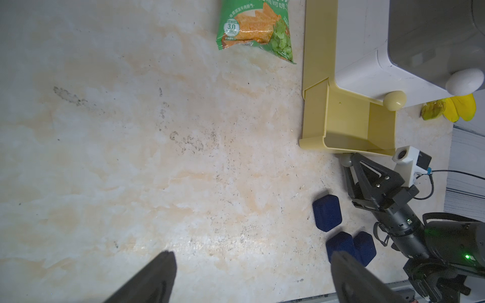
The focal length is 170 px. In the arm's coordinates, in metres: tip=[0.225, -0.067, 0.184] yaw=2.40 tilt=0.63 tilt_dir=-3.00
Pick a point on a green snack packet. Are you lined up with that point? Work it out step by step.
Green snack packet: pixel (253, 24)
Going straight down, the gripper lands at: (199, 196)
Offset right in the picture ~ 0.063 m
Offset up in the picture ~ 0.222 m
Picture right, in the arm's axes = (cos(yaw), sin(yaw)) = (cos(2.40), sin(2.40)) = (-0.737, 0.675)
Picture up, in the arm's axes = (-sin(yaw), cos(yaw)) = (-0.675, -0.737)
Move = offset right * picture right + offset up * picture up = 0.063 * (-0.737, 0.675) + 0.222 * (-0.675, -0.737) = (-0.196, -0.121) m
Goal = tip + move = (0.225, -0.067) + (-0.196, -0.121) = (0.029, -0.188) m
Length of the move = sqrt((-0.196)**2 + (-0.121)**2) = 0.230 m
Lined up (within 0.02 m)? 0.230 >= 0.02, so no
